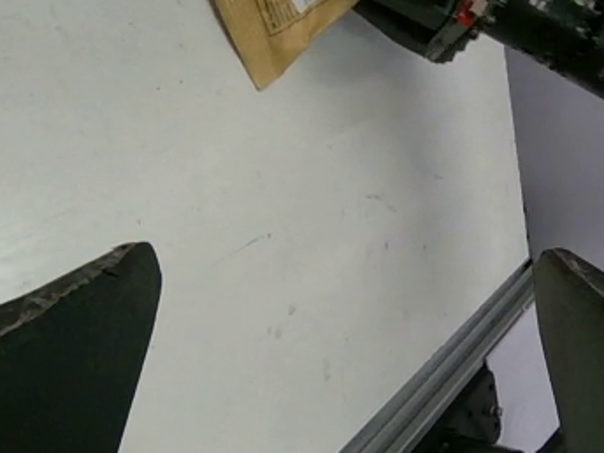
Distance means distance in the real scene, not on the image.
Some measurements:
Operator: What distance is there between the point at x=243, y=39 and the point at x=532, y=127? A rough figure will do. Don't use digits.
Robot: forty-one centimetres
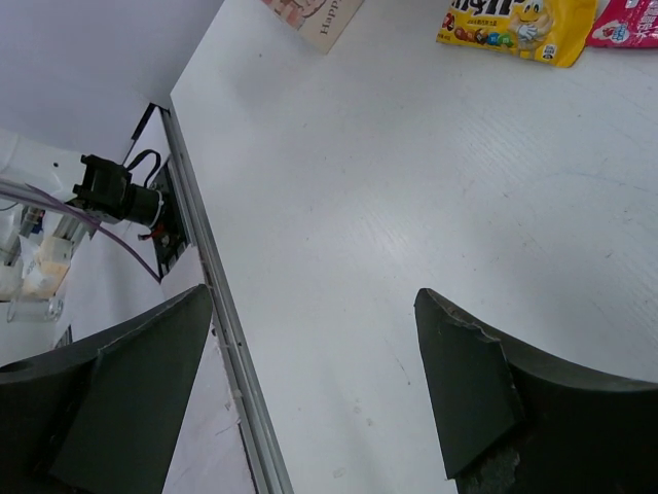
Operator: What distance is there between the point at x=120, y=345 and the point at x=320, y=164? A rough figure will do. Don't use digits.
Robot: thirty-seven centimetres
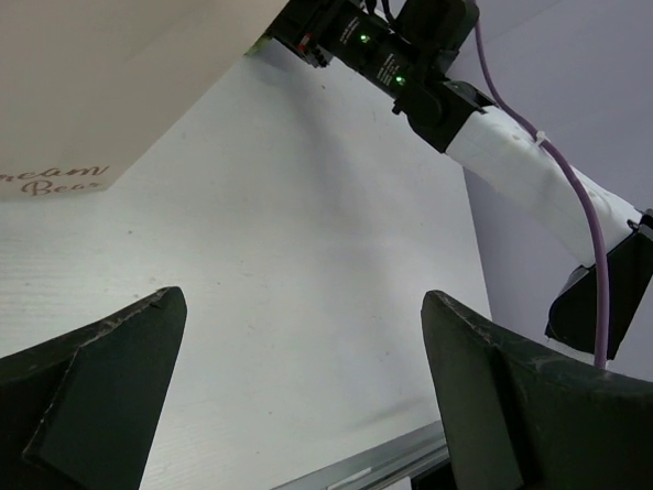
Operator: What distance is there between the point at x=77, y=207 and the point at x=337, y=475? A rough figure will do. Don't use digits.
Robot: thirty-eight centimetres
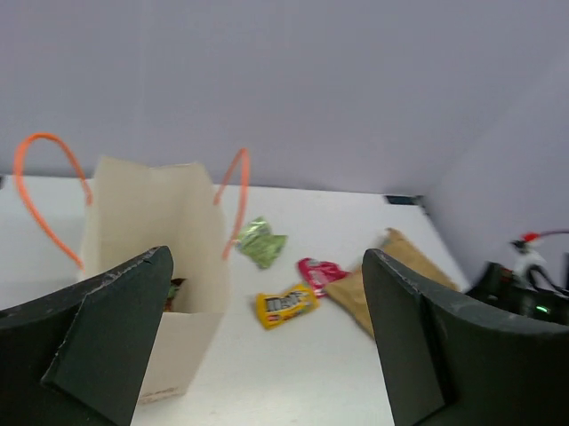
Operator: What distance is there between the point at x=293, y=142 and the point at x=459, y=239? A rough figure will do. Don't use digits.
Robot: fifty-five centimetres
